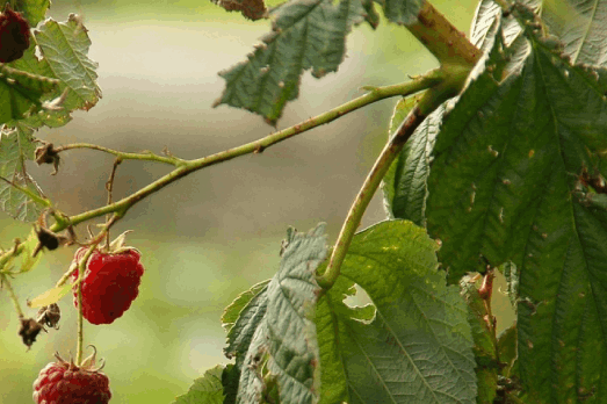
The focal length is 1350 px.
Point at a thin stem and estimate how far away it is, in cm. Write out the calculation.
Location: (253, 146)
Edges: (55, 226), (441, 70)
Size in the image = sqrt((441 - 55)**2 + (226 - 70)**2) = 416 px
Actual size ~ 9.2 cm
Distance = focal length * actual size / size in the image = 1350 * 9.2 / 416 = 29.9 cm
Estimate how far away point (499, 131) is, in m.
0.29
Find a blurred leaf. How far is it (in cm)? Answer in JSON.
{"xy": [559, 231], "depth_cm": 29.3}
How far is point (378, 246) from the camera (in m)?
0.31
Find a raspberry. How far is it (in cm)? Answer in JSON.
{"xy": [71, 397], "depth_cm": 36.1}
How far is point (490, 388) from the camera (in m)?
0.31
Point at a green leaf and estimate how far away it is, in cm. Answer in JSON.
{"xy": [392, 398], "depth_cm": 30.7}
